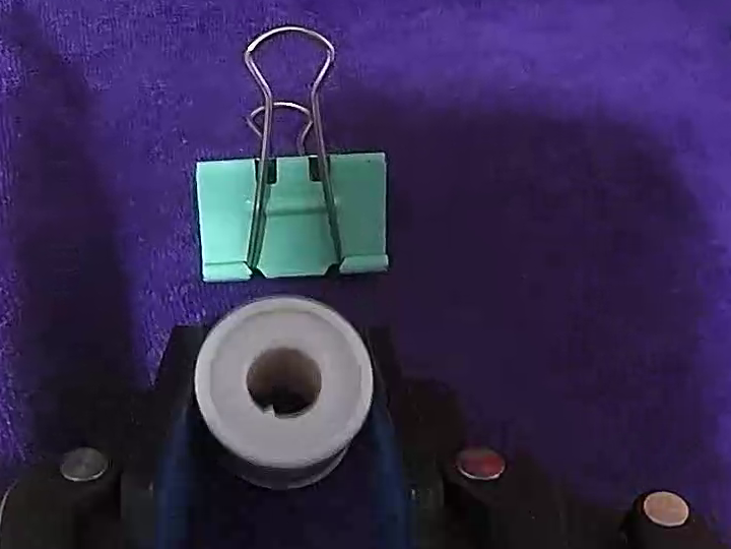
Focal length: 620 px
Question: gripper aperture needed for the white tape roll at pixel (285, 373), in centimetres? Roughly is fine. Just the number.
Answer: 3

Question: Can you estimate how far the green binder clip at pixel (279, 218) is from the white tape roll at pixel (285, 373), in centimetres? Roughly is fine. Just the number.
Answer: 4

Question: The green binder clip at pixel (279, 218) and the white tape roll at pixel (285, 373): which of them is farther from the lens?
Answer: green binder clip

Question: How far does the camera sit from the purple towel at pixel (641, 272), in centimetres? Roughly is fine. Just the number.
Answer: 14

